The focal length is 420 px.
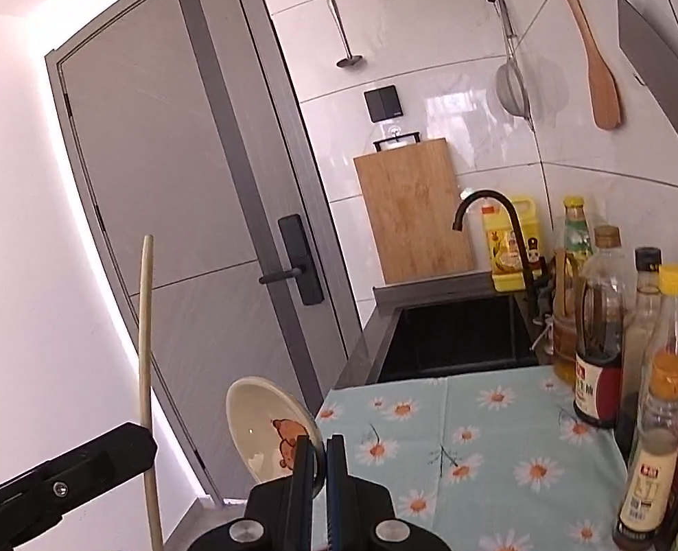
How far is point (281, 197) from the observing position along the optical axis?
1241 mm

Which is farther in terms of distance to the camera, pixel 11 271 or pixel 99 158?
pixel 99 158

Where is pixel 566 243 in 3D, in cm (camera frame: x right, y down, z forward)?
(36.7, -6.5, 61.3)

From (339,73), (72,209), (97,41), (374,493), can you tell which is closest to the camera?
(374,493)

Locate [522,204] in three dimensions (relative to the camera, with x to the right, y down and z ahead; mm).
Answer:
(468, -195, 1004)

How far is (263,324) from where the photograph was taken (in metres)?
1.386

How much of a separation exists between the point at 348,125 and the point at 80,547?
1690 mm

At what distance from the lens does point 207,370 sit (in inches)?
59.22

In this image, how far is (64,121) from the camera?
4.360 ft

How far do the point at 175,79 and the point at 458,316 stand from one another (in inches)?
44.70

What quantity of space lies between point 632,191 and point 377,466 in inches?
20.34

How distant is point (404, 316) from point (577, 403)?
616mm

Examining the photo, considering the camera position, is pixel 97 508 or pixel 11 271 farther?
pixel 97 508

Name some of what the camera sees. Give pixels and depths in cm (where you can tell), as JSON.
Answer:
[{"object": "light blue daisy tablecloth", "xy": [493, 475], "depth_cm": 44.9}, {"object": "cream ceramic spoon", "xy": [270, 423]}, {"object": "black sink", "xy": [458, 337], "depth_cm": 109.1}]

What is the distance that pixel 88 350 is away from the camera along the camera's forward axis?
4.525ft

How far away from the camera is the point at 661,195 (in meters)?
0.372

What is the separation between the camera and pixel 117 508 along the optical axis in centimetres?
130.1

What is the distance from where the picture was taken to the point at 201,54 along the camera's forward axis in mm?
1160
